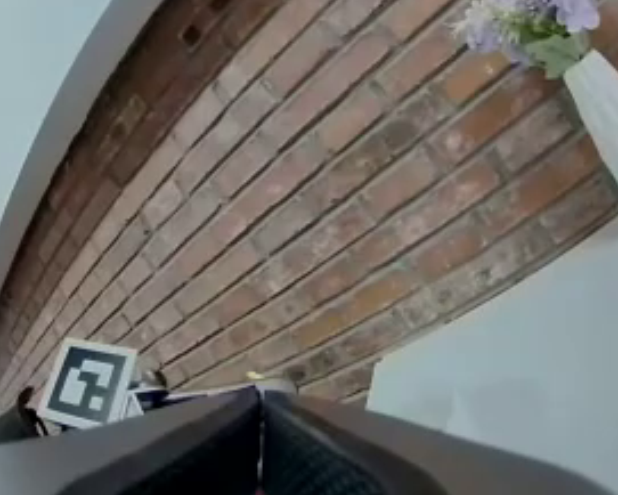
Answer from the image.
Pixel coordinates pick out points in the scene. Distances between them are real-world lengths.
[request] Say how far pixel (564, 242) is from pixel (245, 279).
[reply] Roughly 20.2 in in a straight line.
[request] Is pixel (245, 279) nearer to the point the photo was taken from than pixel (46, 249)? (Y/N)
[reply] Y
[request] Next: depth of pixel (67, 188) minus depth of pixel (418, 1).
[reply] By about 11.4 in.
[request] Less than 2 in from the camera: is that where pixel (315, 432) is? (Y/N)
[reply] N
